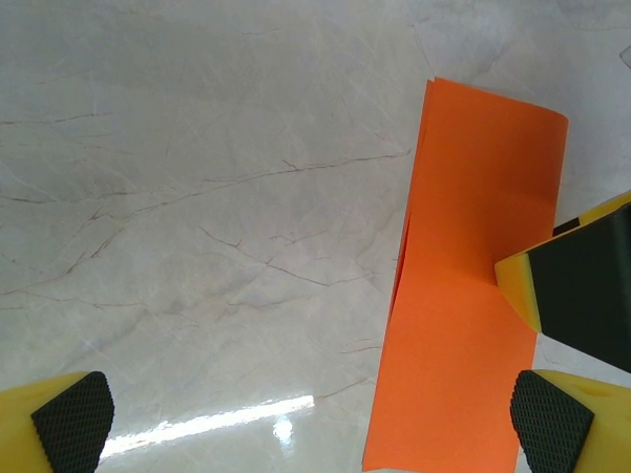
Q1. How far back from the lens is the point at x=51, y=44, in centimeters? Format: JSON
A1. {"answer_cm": 12}

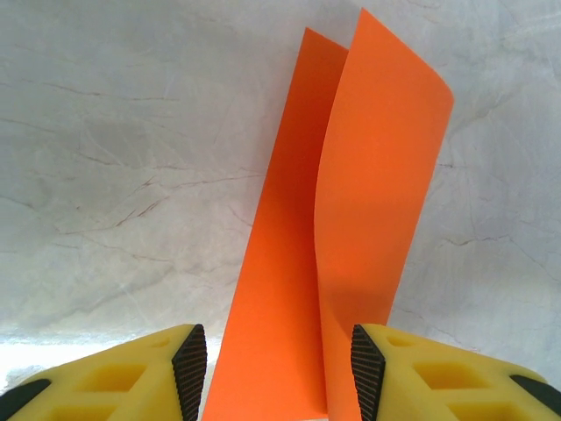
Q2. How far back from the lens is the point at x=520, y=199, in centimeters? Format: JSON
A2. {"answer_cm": 24}

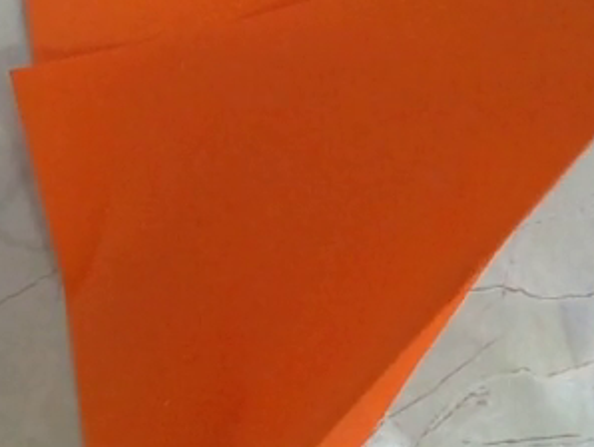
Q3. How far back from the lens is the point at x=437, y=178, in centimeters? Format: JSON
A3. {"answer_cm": 12}

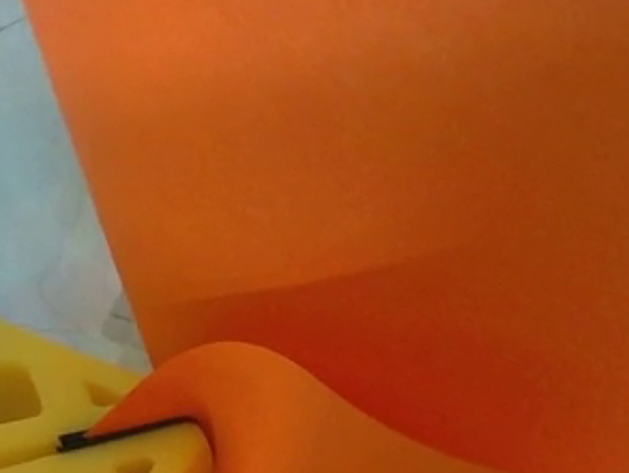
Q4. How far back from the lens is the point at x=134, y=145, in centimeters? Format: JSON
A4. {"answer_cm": 11}

